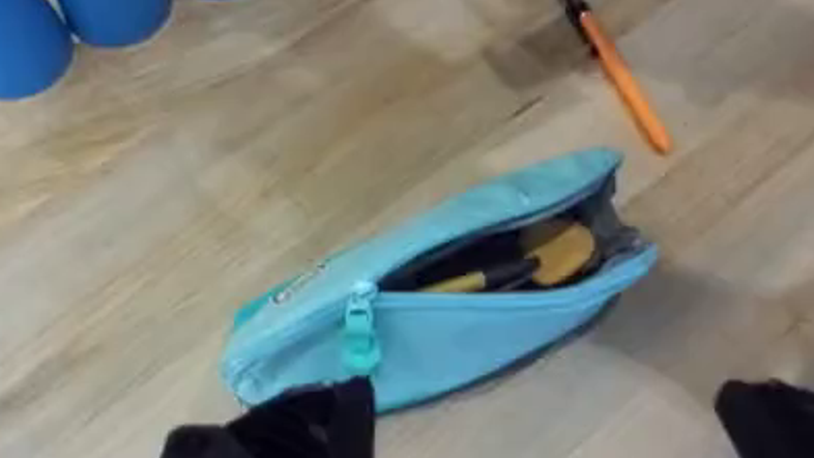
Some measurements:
**Question:** Give me the range from the camera to the light blue pencil pouch. Report lengths in meters. Round it.
**Answer:** Approx. 0.36 m

**Question:** How long is the light blue pencil pouch in actual size? Report lengths in meters. Round it.
**Answer:** Approx. 0.23 m

**Question:** Find the real distance, not the image one, between the orange pen located at column 587, row 25 and the light blue pencil pouch located at column 334, row 330. Report lengths in meters. Round it.
**Answer:** Approx. 0.30 m

